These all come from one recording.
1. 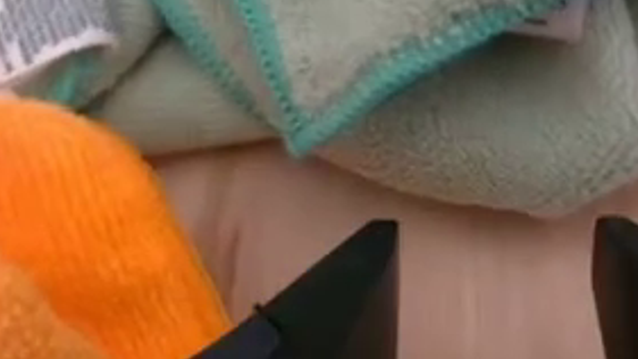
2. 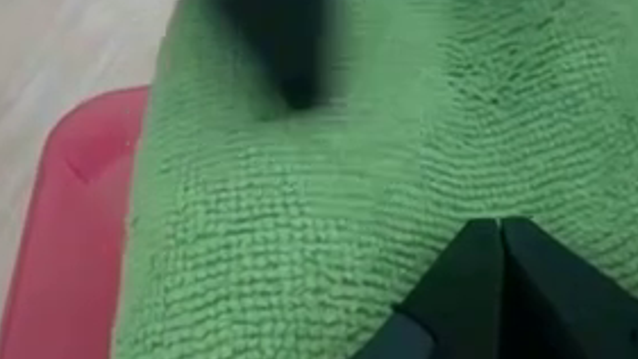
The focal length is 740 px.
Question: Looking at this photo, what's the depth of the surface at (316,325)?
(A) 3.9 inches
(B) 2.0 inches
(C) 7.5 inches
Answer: A

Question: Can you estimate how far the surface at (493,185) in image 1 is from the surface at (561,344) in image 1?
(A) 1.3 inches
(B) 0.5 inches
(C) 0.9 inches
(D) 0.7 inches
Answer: A

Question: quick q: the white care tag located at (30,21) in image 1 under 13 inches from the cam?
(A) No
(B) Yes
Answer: B

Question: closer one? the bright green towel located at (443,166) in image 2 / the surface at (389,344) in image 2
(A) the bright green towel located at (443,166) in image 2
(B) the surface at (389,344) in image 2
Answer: B

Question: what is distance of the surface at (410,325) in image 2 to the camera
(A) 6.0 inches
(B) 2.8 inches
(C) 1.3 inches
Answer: B

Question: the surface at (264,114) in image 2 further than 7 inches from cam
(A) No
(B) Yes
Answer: A

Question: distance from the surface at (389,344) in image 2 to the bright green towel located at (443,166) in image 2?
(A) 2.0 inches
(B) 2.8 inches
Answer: A

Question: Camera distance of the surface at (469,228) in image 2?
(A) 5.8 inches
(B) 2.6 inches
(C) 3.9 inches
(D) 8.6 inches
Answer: C

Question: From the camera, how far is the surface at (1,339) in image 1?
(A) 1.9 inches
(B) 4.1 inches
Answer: B

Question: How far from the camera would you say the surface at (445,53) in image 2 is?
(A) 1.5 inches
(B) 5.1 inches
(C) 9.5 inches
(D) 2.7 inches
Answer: B

